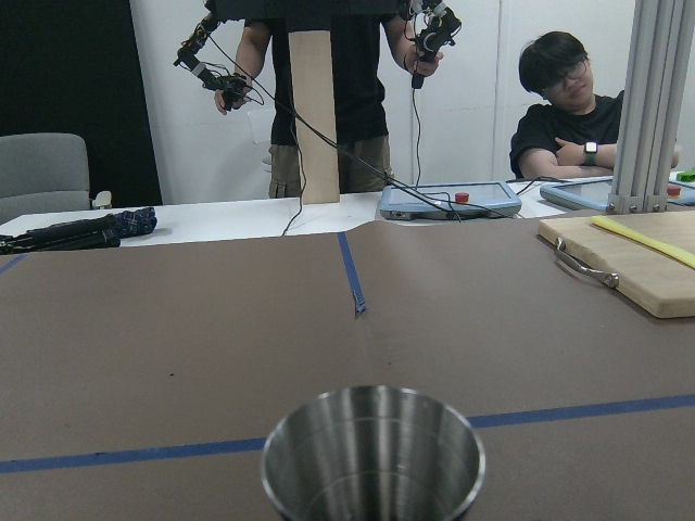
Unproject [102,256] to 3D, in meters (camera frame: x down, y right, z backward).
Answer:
(-0.008, -0.304, -0.625)

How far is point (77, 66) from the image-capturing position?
6.938ft

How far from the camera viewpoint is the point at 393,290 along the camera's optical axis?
0.48 meters

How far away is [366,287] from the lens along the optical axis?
0.49 m

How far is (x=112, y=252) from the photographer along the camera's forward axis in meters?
0.64

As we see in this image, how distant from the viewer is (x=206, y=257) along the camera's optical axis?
59.9cm

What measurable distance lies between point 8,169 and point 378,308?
221.1cm

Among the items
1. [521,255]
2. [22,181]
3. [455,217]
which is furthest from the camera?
[22,181]

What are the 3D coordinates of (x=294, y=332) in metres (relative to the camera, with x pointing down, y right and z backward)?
(0.057, -0.044, -0.413)

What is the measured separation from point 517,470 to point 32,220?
1.34 m

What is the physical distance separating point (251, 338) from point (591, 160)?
4.678 ft

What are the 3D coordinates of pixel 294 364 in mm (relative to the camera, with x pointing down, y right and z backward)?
(73, -39, -366)

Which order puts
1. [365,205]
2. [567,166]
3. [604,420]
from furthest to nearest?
1. [567,166]
2. [365,205]
3. [604,420]

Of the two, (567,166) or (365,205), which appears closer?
(365,205)

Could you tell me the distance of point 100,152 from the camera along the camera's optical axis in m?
2.22

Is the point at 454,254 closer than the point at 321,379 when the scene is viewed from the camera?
No

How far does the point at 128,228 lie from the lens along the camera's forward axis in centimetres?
103.0

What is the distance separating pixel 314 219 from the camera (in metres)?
1.11

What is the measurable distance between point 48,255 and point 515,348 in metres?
0.58

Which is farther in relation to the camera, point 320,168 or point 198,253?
point 320,168

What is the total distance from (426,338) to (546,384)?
9.6cm

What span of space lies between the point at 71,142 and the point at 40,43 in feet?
1.36

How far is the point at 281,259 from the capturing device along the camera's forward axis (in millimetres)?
578
